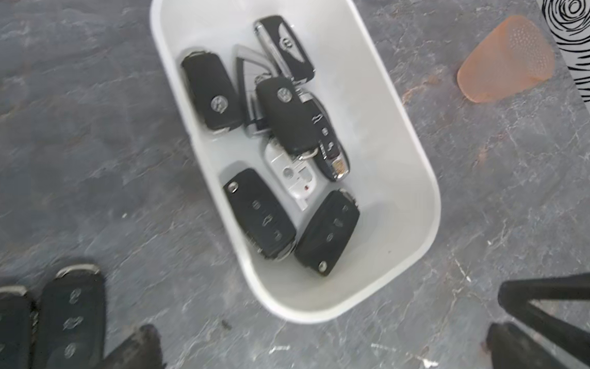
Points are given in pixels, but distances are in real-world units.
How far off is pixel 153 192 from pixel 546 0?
0.682m

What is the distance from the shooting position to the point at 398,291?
0.313 meters

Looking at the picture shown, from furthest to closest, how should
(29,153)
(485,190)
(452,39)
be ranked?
1. (452,39)
2. (485,190)
3. (29,153)

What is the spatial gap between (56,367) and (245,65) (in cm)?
22.3

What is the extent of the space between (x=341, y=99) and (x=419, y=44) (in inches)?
5.79

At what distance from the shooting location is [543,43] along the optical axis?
34.0 cm

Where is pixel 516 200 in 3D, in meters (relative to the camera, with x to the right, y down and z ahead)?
(0.259, 0.017, 0.386)

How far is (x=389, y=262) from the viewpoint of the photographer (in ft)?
0.839

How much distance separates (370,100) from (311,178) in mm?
84

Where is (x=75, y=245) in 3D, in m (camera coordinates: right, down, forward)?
(-0.140, 0.035, 0.244)

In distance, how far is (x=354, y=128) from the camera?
326 mm

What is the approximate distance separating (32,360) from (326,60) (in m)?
0.288

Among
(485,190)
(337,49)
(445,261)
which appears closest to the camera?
(337,49)

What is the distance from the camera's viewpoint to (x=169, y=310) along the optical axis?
0.831ft

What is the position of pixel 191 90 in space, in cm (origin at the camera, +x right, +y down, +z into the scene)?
(-8.1, -7.1, 27.5)

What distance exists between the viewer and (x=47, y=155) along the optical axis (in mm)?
249

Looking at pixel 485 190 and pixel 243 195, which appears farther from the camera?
pixel 485 190

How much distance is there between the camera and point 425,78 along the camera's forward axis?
381mm

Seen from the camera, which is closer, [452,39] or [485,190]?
[485,190]

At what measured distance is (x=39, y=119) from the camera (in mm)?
251

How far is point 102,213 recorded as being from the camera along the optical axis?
9.92 inches

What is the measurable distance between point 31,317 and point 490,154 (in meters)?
0.428

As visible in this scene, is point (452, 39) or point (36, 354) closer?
point (36, 354)
